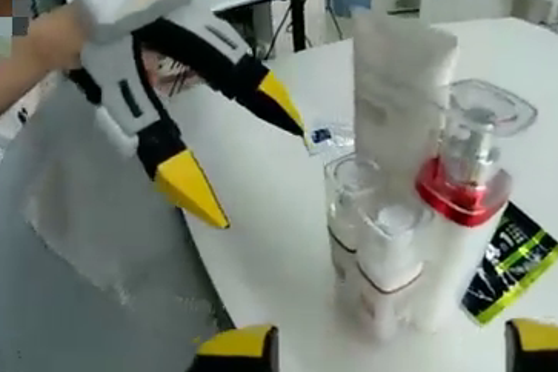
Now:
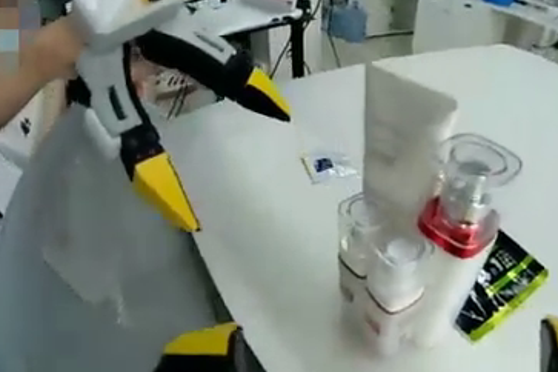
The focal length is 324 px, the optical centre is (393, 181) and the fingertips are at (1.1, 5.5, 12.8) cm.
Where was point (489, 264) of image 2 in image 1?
[497, 239]
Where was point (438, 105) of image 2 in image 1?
[436, 43]
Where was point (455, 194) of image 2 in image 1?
[459, 148]
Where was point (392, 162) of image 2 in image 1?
[384, 114]
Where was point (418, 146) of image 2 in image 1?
[414, 94]
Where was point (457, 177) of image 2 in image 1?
[461, 125]
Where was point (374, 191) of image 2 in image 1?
[366, 150]
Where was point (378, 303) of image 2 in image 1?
[372, 281]
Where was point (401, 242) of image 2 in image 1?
[397, 209]
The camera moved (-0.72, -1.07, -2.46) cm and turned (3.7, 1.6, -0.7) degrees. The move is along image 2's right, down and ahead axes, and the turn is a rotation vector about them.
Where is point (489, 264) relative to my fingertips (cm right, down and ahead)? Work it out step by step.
In image 1: (497, 239)
Lens distortion: small
Without the rotation = (497, 239) rotated by (-3.7, -1.6, 0.7) degrees = (488, 262)
Parallax in y = 262 - 264 = -2 px, too small to triangulate
Depth by eye ≈ 29.5 cm
Right of the camera ≈ 9.2 cm
Down from the camera ≈ 8.1 cm
From the fingertips = (right, down, depth) - fingertips = (9.2, 8.1, 29.5) - (1.1, 5.5, 12.8) = (8.1, 2.6, 16.7) cm
Between the fingers? no
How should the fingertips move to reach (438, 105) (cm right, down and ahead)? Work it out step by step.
In image 1: (436, 43)
Lens distortion: too large to triangulate
Depth by eye ≈ 14.8 cm
Right of the camera = (x - centre x) · depth / focal length = (438 - 393) · 14.8 / 324 = 2.1 cm
Down from the camera = (y - centre y) · depth / focal length = (105 - 181) · 14.8 / 324 = -3.5 cm
From the fingertips = (right, down, depth) - fingertips = (2.1, -3.5, 14.8) - (1.1, 5.5, 12.8) = (1.0, -9.0, 2.0) cm
Between the fingers? no
